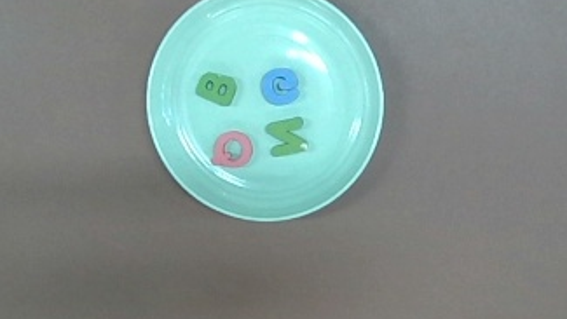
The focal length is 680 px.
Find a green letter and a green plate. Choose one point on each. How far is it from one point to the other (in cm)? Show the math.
Green letter: pixel (280, 129), depth ≈ 58.9 cm
Green plate: pixel (264, 89), depth ≈ 58.3 cm
Gap across the image ≈ 3.7 cm
Depth gap = 58.9 − 58.3 = 0.6 cm
Total distance = √(gap across the image² + depth gap²) = √(3.7² + 0.6²) = 3.7 cm
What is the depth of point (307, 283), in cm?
61.5
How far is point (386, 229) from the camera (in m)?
0.60
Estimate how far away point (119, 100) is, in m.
0.59
